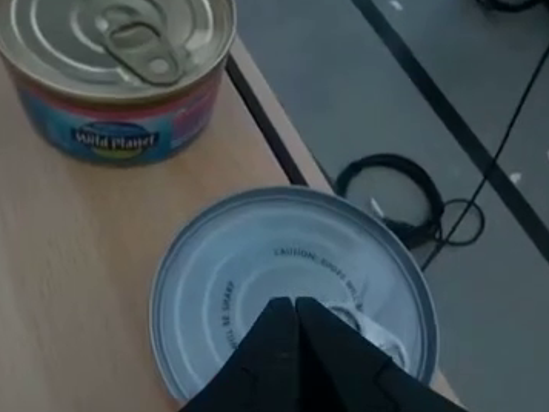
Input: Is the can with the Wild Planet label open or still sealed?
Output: Still sealed
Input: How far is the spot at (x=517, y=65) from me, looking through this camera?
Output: Around 163.3 cm.
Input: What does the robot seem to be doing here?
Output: It seems to be reaching for the pull tab on a can, perhaps to open it.
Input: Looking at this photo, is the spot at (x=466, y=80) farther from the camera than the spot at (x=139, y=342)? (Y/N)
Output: Y
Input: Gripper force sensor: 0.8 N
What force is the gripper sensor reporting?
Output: 0.8 N
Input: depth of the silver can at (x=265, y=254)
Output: Somewhere near 15.4 cm.
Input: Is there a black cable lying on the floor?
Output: Yes, there is.
